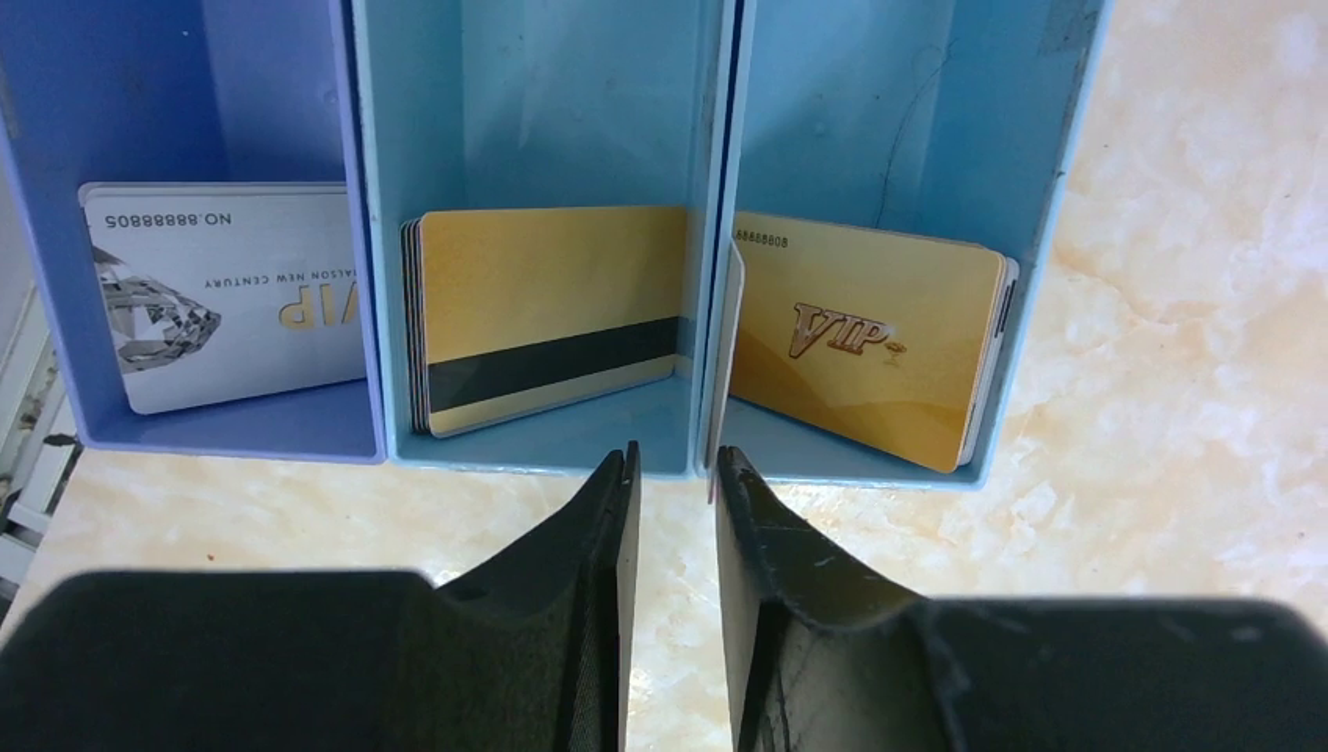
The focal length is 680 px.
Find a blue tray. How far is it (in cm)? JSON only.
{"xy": [163, 90], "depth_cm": 17.5}
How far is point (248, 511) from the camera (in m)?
0.251
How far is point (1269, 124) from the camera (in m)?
0.210
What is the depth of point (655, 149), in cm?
21.6
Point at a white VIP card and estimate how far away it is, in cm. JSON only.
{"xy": [223, 259], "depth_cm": 16.7}
